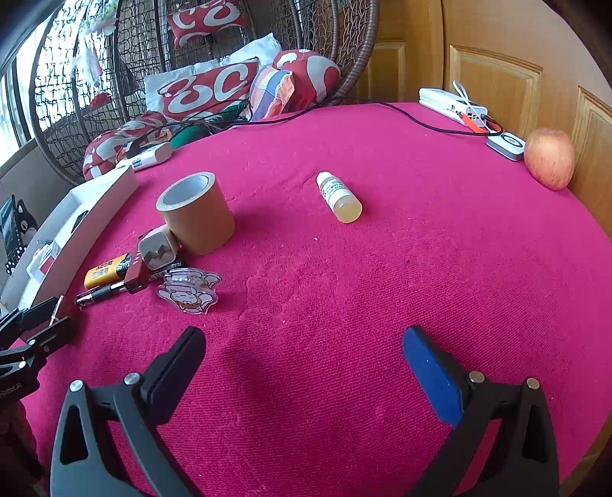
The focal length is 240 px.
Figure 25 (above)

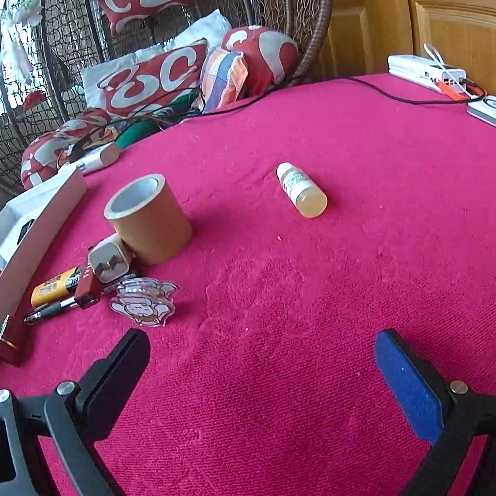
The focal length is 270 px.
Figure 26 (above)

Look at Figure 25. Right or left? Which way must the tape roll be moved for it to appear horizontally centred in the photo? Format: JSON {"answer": "right"}
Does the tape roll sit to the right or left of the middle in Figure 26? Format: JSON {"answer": "left"}
